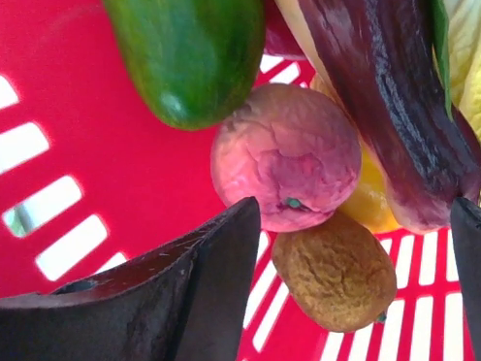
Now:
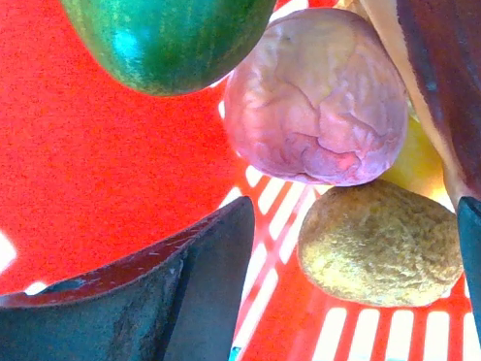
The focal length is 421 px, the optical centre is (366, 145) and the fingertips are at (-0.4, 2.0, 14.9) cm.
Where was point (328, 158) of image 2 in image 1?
[292, 165]
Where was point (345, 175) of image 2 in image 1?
[314, 180]
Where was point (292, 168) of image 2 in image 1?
[268, 184]
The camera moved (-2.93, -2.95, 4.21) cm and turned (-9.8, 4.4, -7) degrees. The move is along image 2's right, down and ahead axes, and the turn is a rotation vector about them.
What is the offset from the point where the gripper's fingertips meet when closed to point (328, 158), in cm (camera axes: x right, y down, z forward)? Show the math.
Match in image 1: (292, 165)
Lens distortion: small
Corrected for the turn = (292, 165) rotated by (9.8, -4.4, 7) degrees = (260, 81)
Parallax in y = 81 - 158 = -77 px
Pixels from centre = 81 - 145 = -64 px
Depth = (focal length * move down - pixels from centre * move ahead) / parallax = (421 * (-2.95) - (-64) * 4.21) / (-77) = (-1241.95 - (-269.44)) / (-77) = -972.51 / (-77) = 12.6 cm
Right of the camera = (x - centre x) * depth / focal length = (328 - 366) * 12.6 / 421 = -1.1 cm
Down from the camera = (y - centre y) * depth / focal length = (158 - 145) * 12.6 / 421 = 0.4 cm
From the fingertips = (right, down, depth) - fingertips = (-1.1, 0.4, 12.6) - (-0.4, 2.0, 14.9) = (-0.7, -1.6, -2.3) cm
Would the fingertips close on that exact spot? no
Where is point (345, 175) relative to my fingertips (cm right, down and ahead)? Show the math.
Match in image 1: (314, 180)
Lens distortion: small
Corrected for the turn = (314, 180) rotated by (9.8, -4.4, 7) degrees = (281, 99)
Parallax in y = 99 - 175 = -76 px
Pixels from centre = 99 - 145 = -46 px
Depth = (focal length * move down - pixels from centre * move ahead) / parallax = (421 * (-2.95) - (-46) * 4.21) / (-76) = (-1241.95 - (-193.66)) / (-76) = -1048.29 / (-76) = 13.8 cm
Right of the camera = (x - centre x) * depth / focal length = (345 - 366) * 13.8 / 421 = -0.7 cm
Down from the camera = (y - centre y) * depth / focal length = (175 - 145) * 13.8 / 421 = 1.0 cm
From the fingertips = (right, down, depth) - fingertips = (-0.7, 1.0, 13.8) - (-0.4, 2.0, 14.9) = (-0.3, -1.0, -1.1) cm
Would the fingertips close on that exact spot? maybe
